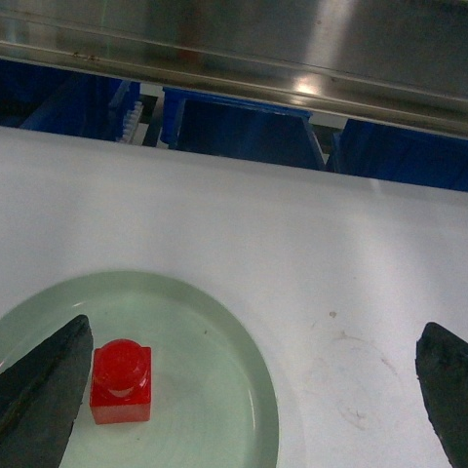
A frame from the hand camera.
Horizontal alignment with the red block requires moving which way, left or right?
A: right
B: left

B

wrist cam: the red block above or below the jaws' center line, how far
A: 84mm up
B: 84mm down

B

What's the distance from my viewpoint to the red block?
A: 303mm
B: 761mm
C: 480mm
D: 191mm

D

